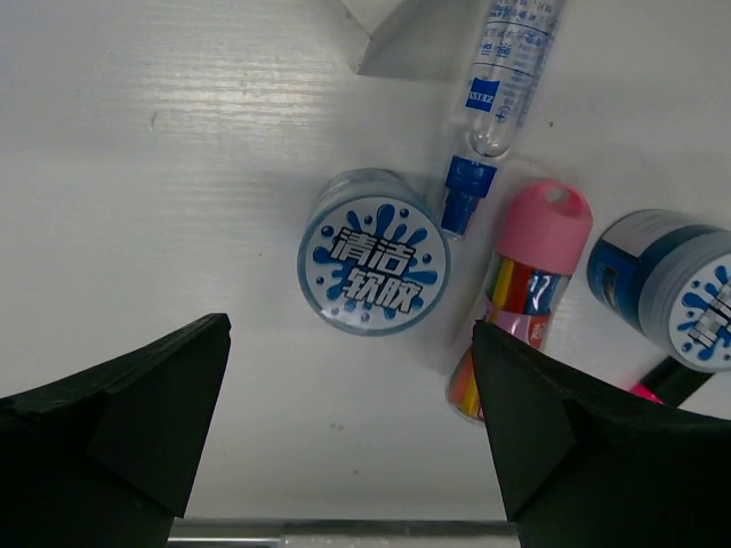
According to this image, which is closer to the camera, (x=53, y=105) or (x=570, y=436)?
(x=570, y=436)

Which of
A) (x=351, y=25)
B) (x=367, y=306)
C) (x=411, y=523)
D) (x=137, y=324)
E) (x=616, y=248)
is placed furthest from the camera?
(x=411, y=523)

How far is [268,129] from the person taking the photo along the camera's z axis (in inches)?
9.10

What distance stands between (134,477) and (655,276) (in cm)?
22.1

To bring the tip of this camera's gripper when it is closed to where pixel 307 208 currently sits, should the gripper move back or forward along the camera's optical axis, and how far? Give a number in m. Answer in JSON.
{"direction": "forward", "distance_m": 0.097}

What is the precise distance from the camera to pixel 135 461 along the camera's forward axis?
0.298ft

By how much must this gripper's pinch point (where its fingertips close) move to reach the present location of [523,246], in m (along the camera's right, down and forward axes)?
(0.083, -0.032, 0.069)

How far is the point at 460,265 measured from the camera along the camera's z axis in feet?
0.856

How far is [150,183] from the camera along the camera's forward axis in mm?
238

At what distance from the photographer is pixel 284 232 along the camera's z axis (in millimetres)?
250

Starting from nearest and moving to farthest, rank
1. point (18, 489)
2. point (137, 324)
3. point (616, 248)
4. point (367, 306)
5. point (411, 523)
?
1. point (18, 489)
2. point (367, 306)
3. point (616, 248)
4. point (137, 324)
5. point (411, 523)

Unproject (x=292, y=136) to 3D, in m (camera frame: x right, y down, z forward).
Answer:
(-0.038, -0.074, 0.233)

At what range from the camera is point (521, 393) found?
101mm

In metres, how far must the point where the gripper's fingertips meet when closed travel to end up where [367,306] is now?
0.043

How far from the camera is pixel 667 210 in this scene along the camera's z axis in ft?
0.823

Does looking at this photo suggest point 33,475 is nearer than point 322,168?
Yes

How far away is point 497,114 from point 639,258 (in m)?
0.101

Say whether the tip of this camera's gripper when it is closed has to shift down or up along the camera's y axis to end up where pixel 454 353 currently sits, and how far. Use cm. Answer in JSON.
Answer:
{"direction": "down", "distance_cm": 2.8}

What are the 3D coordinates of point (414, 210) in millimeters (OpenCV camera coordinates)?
(19, -27, 178)

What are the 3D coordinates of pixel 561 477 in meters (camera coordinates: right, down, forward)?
(0.036, 0.036, 0.081)

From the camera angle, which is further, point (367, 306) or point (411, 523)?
point (411, 523)

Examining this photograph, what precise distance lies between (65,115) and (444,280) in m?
0.206

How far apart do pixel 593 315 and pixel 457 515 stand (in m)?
0.177

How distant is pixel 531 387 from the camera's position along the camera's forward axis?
0.095 meters

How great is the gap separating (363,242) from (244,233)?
0.313 feet

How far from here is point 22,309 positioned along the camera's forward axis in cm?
26.0

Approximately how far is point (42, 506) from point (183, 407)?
47 mm
